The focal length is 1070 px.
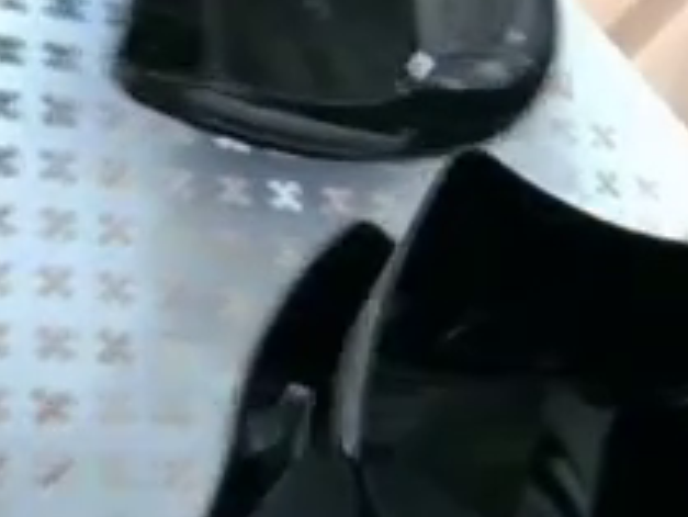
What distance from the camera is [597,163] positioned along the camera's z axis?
246 mm

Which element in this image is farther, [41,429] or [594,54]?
[594,54]

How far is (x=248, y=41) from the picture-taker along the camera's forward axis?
0.19m

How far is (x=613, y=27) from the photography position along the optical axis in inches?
19.38

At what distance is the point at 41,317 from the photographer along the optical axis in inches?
7.30

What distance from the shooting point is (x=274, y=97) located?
187mm

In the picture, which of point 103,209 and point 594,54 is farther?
point 594,54

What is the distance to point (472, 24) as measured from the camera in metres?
0.21

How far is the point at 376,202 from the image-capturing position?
0.719 ft

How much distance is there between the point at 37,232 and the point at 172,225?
0.03m

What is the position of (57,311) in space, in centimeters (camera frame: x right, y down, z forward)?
(-5.1, 0.9, 18.7)

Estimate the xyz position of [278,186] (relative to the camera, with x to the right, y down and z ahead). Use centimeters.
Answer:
(-1.4, -1.4, 21.2)

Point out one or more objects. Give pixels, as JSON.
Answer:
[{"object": "square plate", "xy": [660, 433]}]

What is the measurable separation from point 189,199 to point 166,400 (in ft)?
0.13

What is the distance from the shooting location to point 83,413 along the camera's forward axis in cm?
18.4

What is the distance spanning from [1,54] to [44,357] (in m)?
0.06
